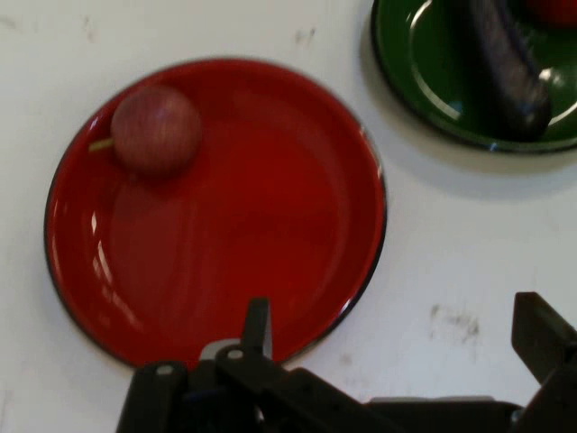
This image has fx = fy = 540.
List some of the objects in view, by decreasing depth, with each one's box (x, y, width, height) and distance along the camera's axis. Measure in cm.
- green plate: [371, 0, 206, 152]; 46.6 cm
- red plate: [45, 60, 341, 307]; 42.7 cm

